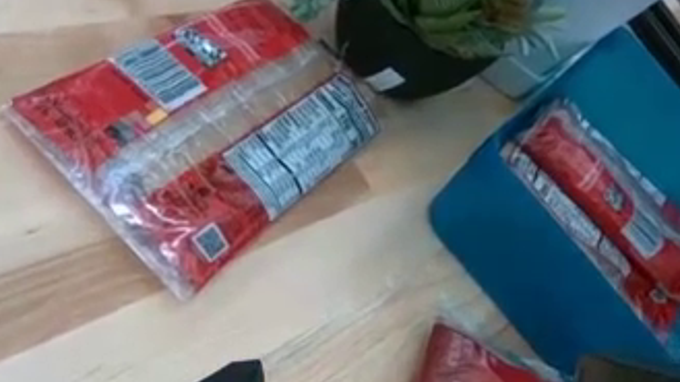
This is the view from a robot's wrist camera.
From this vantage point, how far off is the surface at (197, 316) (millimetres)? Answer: 271 millimetres.
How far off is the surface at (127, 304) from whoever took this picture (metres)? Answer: 0.258 metres.
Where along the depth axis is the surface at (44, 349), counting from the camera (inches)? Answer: 9.1 inches.
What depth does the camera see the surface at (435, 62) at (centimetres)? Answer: 37.9 centimetres.
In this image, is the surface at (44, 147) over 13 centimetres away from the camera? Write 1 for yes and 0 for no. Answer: 1
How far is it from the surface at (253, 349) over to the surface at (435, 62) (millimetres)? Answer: 193 millimetres.
